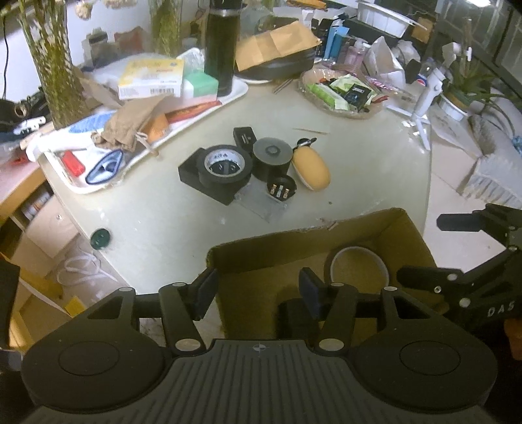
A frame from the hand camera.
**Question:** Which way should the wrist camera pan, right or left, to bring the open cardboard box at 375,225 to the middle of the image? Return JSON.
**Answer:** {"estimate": "right"}

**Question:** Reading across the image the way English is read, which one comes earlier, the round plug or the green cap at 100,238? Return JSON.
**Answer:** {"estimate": "the green cap"}

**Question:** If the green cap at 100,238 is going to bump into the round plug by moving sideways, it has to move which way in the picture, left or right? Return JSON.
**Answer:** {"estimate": "right"}

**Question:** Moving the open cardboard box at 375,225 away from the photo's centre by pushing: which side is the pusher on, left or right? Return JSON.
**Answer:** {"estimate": "left"}

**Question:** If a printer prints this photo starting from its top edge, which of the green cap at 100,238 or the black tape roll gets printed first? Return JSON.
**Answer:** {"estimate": "the black tape roll"}

